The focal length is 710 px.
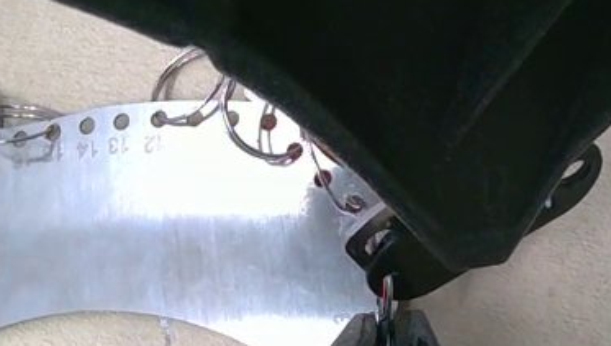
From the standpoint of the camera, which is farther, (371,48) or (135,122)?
(135,122)

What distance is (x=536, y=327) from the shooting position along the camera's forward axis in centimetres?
14.1

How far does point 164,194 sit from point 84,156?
0.97 inches

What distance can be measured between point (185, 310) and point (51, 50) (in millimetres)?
84

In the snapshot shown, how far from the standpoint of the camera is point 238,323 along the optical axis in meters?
0.164

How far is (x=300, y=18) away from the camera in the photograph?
0.231 ft

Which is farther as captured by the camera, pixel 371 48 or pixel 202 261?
pixel 202 261

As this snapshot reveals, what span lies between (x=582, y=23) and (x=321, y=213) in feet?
0.289

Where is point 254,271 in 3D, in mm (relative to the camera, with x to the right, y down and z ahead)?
(-11, 23, 166)

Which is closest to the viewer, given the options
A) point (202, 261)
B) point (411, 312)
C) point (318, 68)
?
point (318, 68)

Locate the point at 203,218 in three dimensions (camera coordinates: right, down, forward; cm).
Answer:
(-2.3, 1.1, 17.3)

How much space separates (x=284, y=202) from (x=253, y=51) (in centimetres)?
10.3

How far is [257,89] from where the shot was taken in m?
0.070

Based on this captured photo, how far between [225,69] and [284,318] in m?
0.104

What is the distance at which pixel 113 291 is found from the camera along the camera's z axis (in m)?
0.177

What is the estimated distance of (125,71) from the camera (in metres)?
0.194

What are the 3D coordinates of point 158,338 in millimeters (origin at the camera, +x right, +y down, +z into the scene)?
(-34, 39, 171)

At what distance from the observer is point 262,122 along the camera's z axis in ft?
0.567

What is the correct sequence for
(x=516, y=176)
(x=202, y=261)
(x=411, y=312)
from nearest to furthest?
(x=516, y=176) → (x=411, y=312) → (x=202, y=261)

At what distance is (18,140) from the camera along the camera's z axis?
0.194m

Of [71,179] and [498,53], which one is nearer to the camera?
[498,53]

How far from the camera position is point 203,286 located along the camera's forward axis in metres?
0.170

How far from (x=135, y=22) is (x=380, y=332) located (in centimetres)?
8.9
